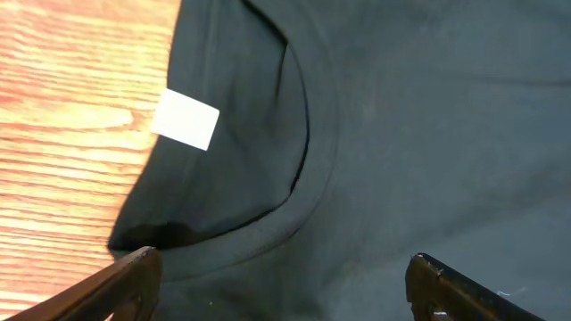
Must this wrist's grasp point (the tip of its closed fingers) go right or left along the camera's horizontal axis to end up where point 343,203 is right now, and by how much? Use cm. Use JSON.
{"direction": "right", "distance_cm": 3.9}

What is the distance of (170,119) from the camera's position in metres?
0.188

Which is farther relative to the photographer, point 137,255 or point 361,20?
point 361,20

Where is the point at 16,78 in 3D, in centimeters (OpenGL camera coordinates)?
(-17.1, 5.2, -18.2)

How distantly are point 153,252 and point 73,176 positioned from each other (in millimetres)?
133

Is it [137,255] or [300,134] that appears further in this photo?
[300,134]

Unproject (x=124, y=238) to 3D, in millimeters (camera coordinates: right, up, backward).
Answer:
(-105, -49, -185)

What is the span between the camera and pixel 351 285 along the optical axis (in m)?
0.194

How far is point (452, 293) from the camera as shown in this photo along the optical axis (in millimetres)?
71

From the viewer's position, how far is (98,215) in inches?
7.27

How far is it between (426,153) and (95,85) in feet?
0.734

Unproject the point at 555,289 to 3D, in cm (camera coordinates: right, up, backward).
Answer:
(18.9, -9.0, -20.3)

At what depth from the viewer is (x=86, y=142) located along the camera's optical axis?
18.4 centimetres

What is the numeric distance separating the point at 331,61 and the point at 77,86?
166 mm

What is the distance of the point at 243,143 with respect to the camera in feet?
0.626

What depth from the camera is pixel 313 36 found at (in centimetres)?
19.4

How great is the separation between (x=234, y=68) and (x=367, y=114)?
9.4cm

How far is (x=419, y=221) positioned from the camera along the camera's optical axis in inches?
7.77

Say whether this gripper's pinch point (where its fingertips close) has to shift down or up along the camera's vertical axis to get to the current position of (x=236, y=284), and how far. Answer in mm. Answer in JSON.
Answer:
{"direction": "down", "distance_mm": 47}

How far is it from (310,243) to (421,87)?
0.130 meters

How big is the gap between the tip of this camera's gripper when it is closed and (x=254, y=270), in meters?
0.105

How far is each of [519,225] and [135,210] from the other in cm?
26.2

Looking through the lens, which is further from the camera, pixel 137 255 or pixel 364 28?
pixel 364 28

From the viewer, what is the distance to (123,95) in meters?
0.186

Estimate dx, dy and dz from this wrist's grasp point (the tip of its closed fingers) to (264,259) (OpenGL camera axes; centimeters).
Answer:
(-1.4, -3.1, -9.6)
